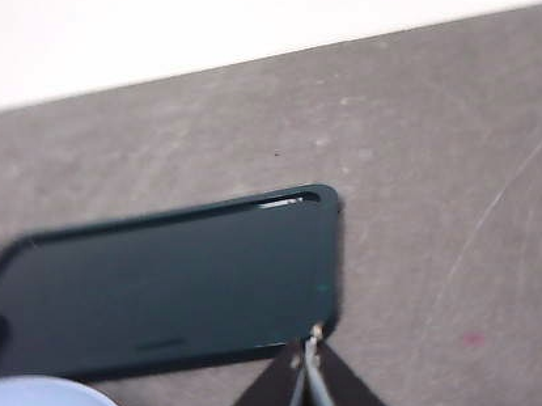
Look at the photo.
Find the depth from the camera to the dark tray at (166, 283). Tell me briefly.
I'd estimate 37.2 centimetres.
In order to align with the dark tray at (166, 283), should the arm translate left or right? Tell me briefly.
Left!
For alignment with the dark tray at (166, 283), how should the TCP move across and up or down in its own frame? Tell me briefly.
Move 8.8 centimetres to the left and 8.8 centimetres down.
